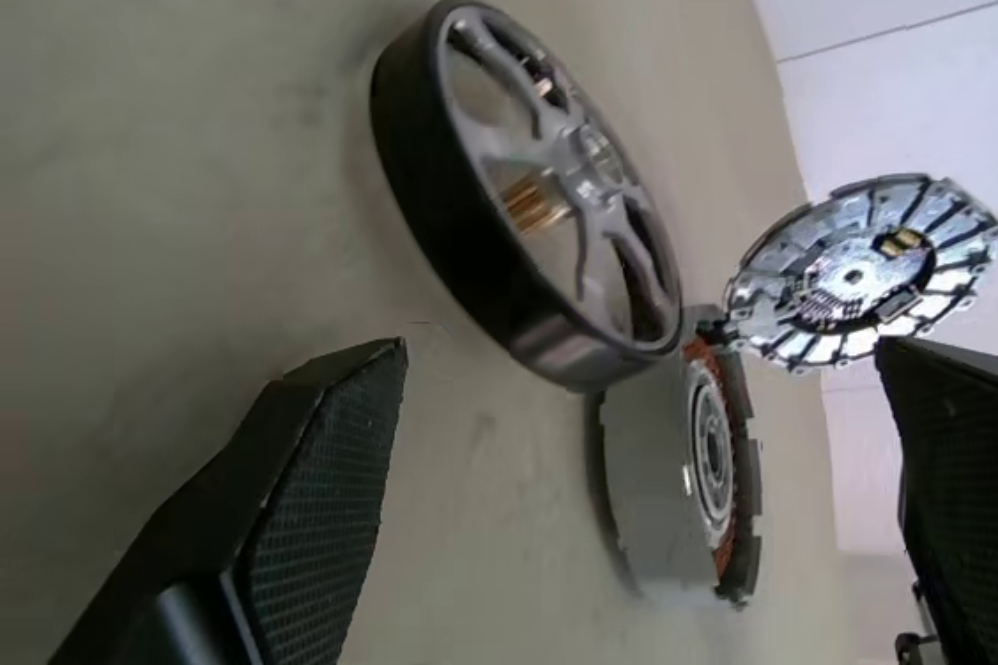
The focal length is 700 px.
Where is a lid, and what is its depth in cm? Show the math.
Position in the image: (890, 255)
Edge pixels: (724, 323), (996, 217)
Size in the image = sqrt((996 - 724)**2 + (323 - 217)**2) = 292 px
Actual size ~ 9.0 cm
Depth = focal length * actual size / size in the image = 700 * 9.0 / 292 = 21.6 cm
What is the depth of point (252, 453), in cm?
6.6
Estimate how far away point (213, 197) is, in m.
0.096
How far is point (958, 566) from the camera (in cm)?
8.1
